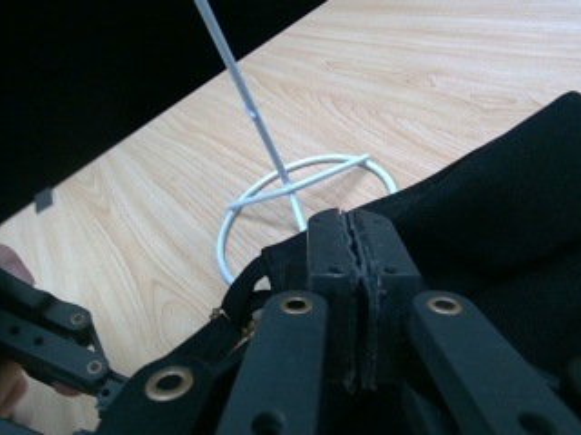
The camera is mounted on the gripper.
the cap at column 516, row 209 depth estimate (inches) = 5.5
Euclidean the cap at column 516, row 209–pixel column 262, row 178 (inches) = 8.8
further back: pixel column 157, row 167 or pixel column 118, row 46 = pixel column 118, row 46
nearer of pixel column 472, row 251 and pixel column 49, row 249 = pixel column 472, row 251
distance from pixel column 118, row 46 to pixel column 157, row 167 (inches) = 11.2
